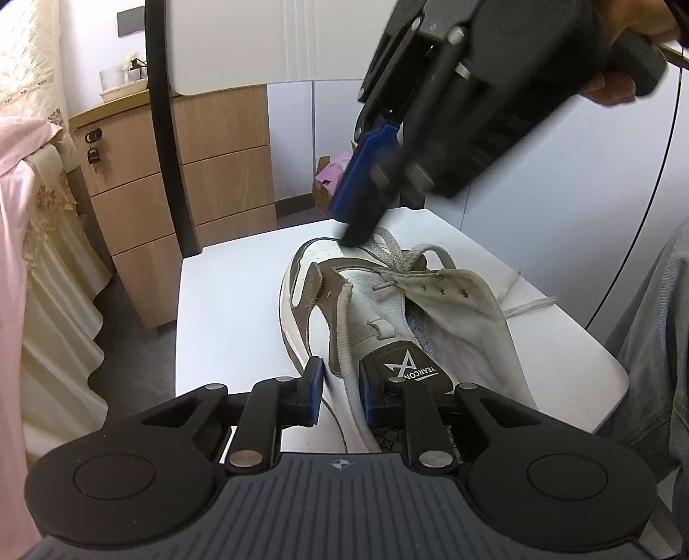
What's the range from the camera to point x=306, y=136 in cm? 112.3
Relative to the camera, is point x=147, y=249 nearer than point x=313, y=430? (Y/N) N
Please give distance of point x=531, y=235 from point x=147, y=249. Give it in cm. 78.3
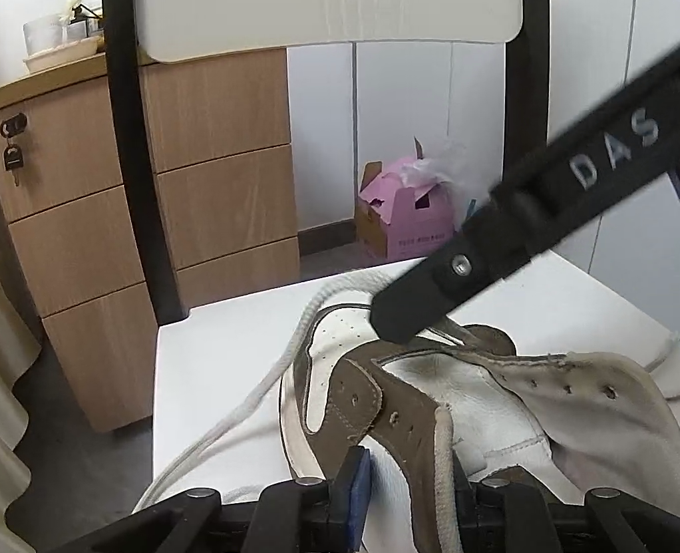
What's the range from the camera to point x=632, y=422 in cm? 12.0
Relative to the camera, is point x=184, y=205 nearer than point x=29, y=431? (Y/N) Y
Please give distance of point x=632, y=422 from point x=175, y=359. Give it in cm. 27.9
